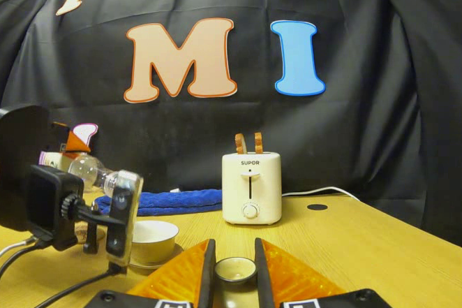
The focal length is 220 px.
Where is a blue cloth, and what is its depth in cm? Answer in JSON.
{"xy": [195, 201], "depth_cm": 57.1}
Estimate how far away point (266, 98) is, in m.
0.697
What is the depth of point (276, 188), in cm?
45.1
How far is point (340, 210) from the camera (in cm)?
50.6
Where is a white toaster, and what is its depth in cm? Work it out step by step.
Position in the image: (251, 170)
Edge pixels: (222, 188), (280, 188)
Span in pixels = 280 - 222 = 58 px
True span ≈ 12.5 cm
Distance = focal length × true span / span in pixels = 220 × 12.5 / 58 = 47.4 cm
